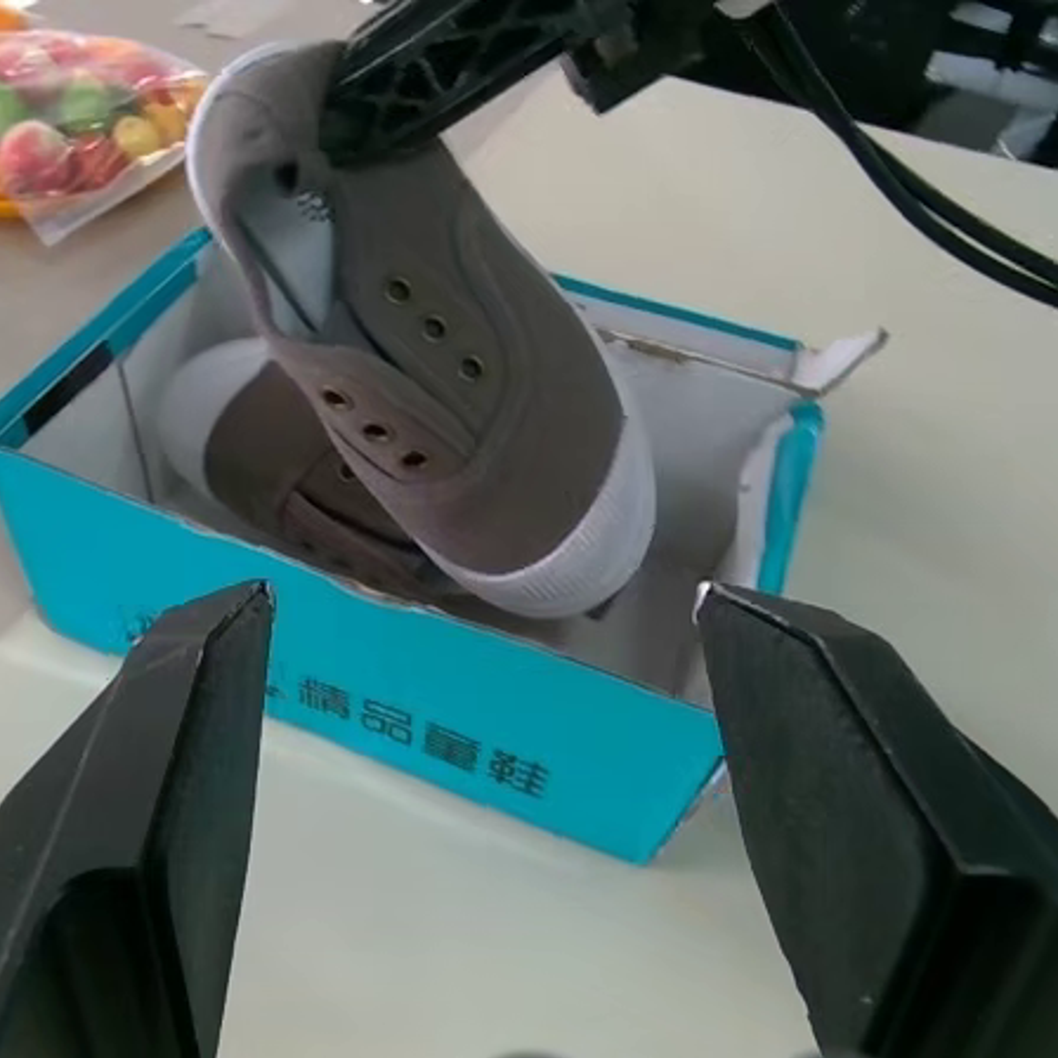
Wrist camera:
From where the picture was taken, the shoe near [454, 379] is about 201mm away.
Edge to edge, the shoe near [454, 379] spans 56mm.
